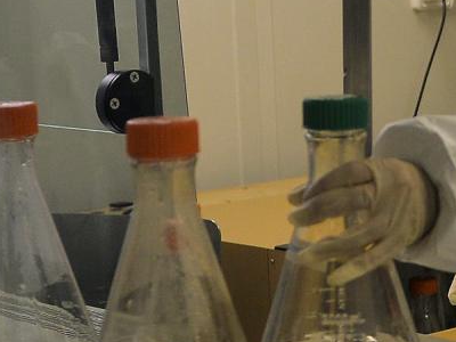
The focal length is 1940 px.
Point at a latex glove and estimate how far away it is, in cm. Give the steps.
Position in the image: (371, 211)
Opposite edges: (300, 251), (432, 185)
Size in pixels = √((432 - 300)² + (251 - 185)²) = 148 px
Physical size ≈ 10.8 cm
Depth = focal length · physical size / size in pixels = 1940 · 10.8 / 148 = 141.6 cm
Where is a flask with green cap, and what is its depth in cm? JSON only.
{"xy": [343, 338], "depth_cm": 141.4}
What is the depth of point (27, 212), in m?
1.465
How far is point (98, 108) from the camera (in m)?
2.244
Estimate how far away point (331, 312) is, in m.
1.415
